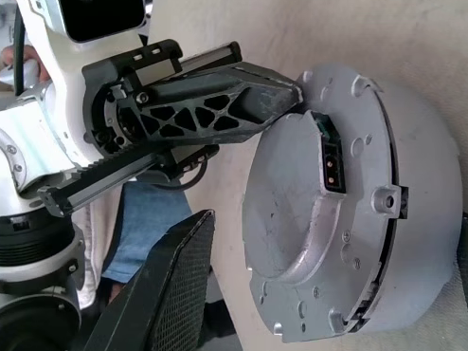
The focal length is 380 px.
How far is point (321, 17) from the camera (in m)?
0.175
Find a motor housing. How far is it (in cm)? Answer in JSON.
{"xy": [417, 215], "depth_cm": 8.5}
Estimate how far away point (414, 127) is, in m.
0.091
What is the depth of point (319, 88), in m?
0.117
